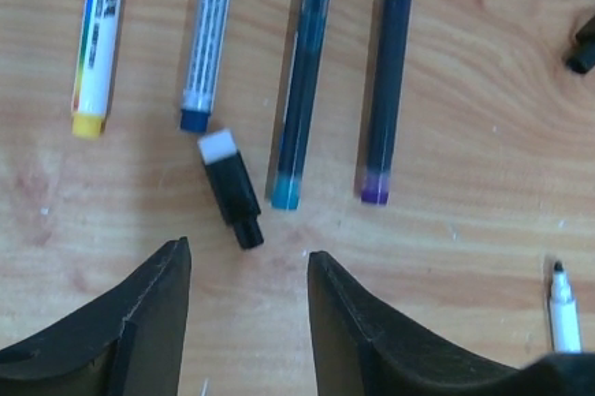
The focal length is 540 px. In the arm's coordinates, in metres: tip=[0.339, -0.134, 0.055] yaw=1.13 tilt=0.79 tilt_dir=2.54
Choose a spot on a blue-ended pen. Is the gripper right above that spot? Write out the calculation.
Blue-ended pen: pixel (293, 142)
Where the gripper would land: (232, 236)
Gap right in the image ≈ 0.020 m
Gap up in the image ≈ 0.033 m
Image right, in the arm's axes = (cos(yaw), sin(yaw)) = (cos(1.13), sin(1.13)) = (0.427, 0.904)
Image up, in the arm's axes = (-sin(yaw), cos(yaw)) = (-0.904, 0.427)
Move = gap right × image right + gap up × image up = 0.020 × (0.427, 0.904) + 0.033 × (-0.904, 0.427) = (-0.021, 0.032) m
Goal = tip + move = (0.339, -0.134) + (-0.021, 0.032) = (0.318, -0.102) m
Length of the move = √((-0.021)² + 0.032²) = 0.038 m
Lined up (within 0.02 m)? 0.038 ≥ 0.02, so no
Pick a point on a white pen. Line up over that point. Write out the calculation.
White pen: pixel (561, 303)
Where the gripper would land: (232, 236)
Gap right in the image ≈ 0.132 m
Gap up in the image ≈ -0.029 m
Image right, in the arm's axes = (cos(yaw), sin(yaw)) = (cos(1.13), sin(1.13)) = (0.427, 0.904)
Image up, in the arm's axes = (-sin(yaw), cos(yaw)) = (-0.904, 0.427)
Move = gap right × image right + gap up × image up = 0.132 × (0.427, 0.904) + (-0.029) × (-0.904, 0.427) = (0.083, 0.107) m
Goal = tip + move = (0.339, -0.134) + (0.083, 0.107) = (0.422, -0.027) m
Length of the move = √(0.083² + 0.107²) = 0.135 m
Lined up already (within 0.02 m)? 0.135 ≥ 0.02, so no
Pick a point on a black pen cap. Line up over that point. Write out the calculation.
Black pen cap: pixel (223, 163)
Where the gripper would land: (232, 236)
Gap right in the image ≈ -0.004 m
Gap up in the image ≈ 0.025 m
Image right, in the arm's axes = (cos(yaw), sin(yaw)) = (cos(1.13), sin(1.13)) = (0.427, 0.904)
Image up, in the arm's axes = (-sin(yaw), cos(yaw)) = (-0.904, 0.427)
Move = gap right × image right + gap up × image up = -0.004 × (0.427, 0.904) + 0.025 × (-0.904, 0.427) = (-0.024, 0.007) m
Goal = tip + move = (0.339, -0.134) + (-0.024, 0.007) = (0.315, -0.127) m
Length of the move = √((-0.024)² + 0.007²) = 0.025 m
Lined up already (within 0.02 m)? 0.025 ≥ 0.02, so no
